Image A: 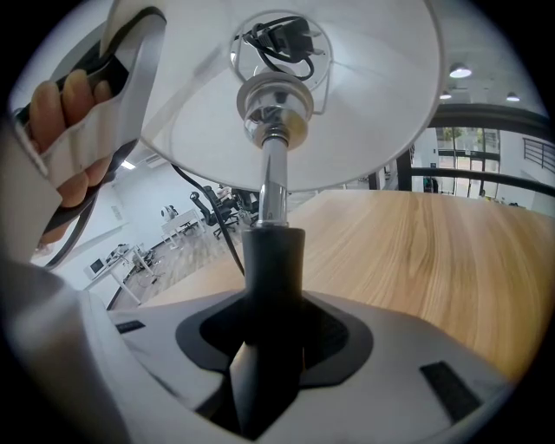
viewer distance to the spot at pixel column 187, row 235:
362.2 cm
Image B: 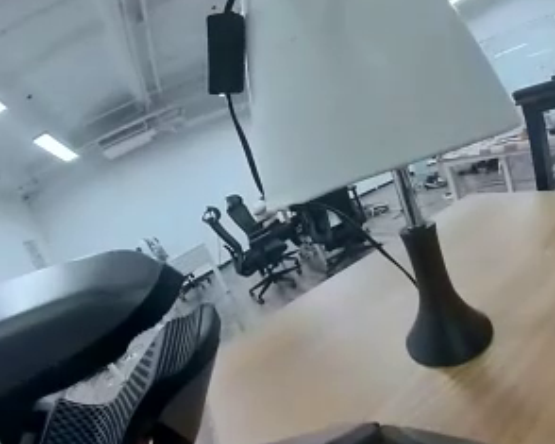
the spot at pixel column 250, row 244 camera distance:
313.2 cm
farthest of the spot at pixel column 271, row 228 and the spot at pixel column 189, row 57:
the spot at pixel column 189, row 57
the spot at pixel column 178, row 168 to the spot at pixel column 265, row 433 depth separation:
480.4 cm
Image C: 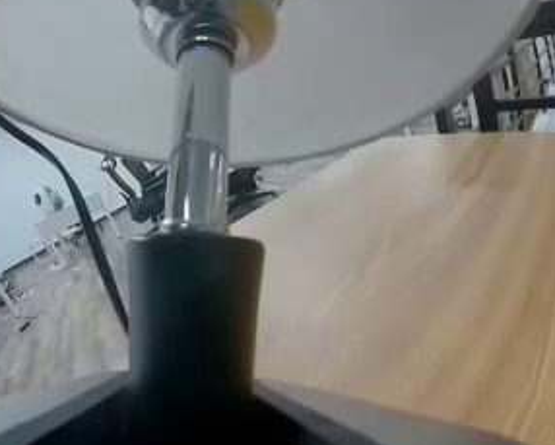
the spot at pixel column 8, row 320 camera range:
213.0 cm
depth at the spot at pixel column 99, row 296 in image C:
214.2 cm
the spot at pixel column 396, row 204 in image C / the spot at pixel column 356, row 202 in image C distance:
7.9 cm
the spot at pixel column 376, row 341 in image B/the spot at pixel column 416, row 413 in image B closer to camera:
the spot at pixel column 416, row 413 in image B
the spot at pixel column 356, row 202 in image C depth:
55.2 cm
